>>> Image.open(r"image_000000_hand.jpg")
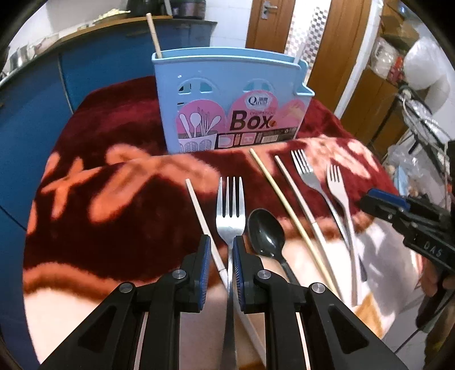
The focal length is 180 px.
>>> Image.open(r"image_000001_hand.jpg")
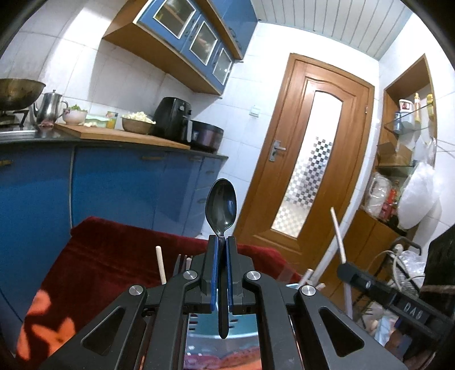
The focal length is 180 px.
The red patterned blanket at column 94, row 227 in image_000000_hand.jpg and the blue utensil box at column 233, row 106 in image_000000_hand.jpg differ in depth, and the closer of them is the red patterned blanket.
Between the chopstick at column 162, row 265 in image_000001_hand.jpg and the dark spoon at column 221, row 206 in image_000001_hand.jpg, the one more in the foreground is the dark spoon.
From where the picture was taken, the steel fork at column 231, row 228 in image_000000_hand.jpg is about 5.4 inches away.
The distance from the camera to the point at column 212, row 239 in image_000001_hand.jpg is 4.5 inches.
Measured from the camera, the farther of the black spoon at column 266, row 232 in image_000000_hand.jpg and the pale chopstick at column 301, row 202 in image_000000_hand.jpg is the pale chopstick.
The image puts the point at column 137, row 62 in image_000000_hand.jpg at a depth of 20.7 inches.
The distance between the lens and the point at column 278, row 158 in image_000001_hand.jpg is 53.7 inches.
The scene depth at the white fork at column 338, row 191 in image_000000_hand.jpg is 7.0 inches.
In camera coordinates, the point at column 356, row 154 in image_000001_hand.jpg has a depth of 44.3 inches.
